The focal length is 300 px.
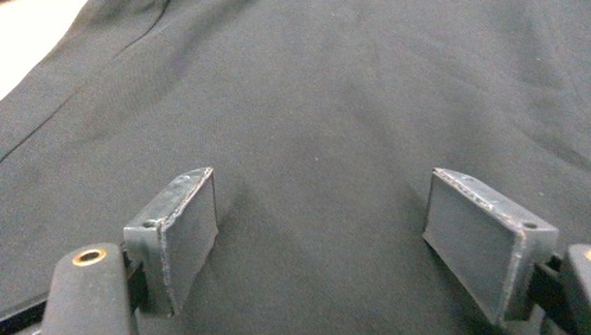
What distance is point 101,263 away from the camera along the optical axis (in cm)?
6.1

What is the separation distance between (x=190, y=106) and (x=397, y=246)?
0.416 feet

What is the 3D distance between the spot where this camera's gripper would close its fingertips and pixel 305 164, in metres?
0.035

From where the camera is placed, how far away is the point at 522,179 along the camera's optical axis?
0.452ft

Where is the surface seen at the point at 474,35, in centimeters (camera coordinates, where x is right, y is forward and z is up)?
(11.3, 18.9, 8.3)

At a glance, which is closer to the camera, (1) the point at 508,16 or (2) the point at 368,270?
(2) the point at 368,270

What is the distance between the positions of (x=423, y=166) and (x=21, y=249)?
0.182 metres

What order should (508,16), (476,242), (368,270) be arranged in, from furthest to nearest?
(508,16) > (368,270) > (476,242)

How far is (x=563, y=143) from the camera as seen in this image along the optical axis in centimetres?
14.7

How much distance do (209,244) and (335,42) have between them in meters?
0.147

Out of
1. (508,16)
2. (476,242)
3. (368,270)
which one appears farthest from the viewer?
(508,16)

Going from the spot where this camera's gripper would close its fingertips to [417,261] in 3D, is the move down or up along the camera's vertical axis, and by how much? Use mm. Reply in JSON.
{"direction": "down", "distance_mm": 27}

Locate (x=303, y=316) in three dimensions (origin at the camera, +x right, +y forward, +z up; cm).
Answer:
(0.3, 11.2, -5.5)

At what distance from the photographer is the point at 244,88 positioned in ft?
0.564

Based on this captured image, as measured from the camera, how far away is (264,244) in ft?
0.410

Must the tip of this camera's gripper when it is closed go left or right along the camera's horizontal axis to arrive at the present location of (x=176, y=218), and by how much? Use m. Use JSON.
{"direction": "left", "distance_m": 0.037}

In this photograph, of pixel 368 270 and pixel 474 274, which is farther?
pixel 368 270

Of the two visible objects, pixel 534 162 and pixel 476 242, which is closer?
pixel 476 242

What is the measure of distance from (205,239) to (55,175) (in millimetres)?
107

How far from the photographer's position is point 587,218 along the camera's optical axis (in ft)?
0.424

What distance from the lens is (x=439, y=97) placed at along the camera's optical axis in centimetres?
16.5

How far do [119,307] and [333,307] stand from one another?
8.2 centimetres

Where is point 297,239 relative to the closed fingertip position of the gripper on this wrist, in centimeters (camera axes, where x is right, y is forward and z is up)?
(-0.8, 1.3, -2.1)

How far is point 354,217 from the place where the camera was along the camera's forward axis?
132mm

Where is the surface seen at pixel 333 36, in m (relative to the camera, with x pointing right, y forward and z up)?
(0.025, 0.189, 0.082)

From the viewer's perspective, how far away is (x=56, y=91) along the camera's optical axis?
17.2 cm

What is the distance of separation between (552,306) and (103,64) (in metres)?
0.225
